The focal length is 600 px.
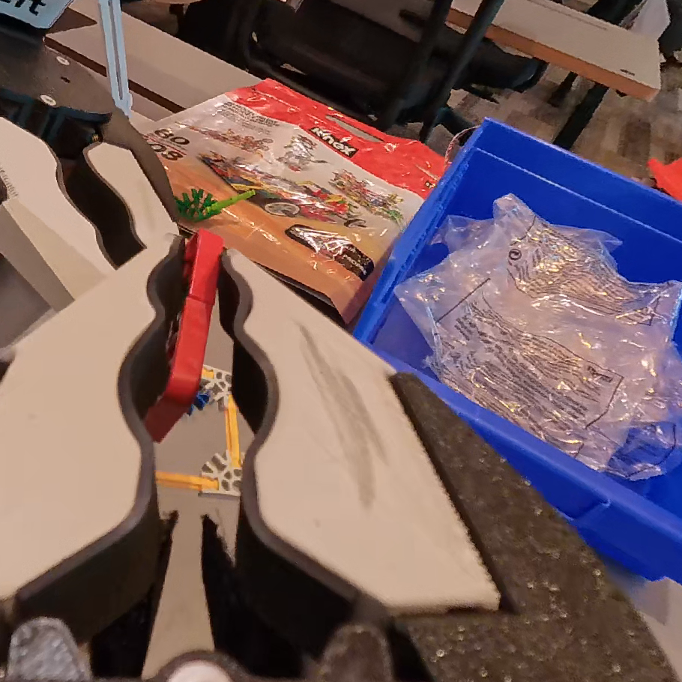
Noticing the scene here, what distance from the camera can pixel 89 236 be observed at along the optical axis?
160 mm

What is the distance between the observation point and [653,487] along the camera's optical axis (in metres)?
0.42

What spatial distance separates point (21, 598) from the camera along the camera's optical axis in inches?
2.29

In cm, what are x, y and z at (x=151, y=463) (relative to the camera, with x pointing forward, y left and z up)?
(7.5, 2.5, -1.6)

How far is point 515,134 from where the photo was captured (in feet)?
1.71

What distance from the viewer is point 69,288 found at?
0.15 metres

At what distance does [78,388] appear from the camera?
0.275ft

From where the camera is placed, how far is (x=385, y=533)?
74 millimetres

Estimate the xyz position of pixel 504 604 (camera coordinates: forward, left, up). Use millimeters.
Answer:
(70, -16, -27)

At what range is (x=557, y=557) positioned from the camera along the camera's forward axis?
7.6 cm

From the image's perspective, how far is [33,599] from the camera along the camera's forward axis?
5.9 cm
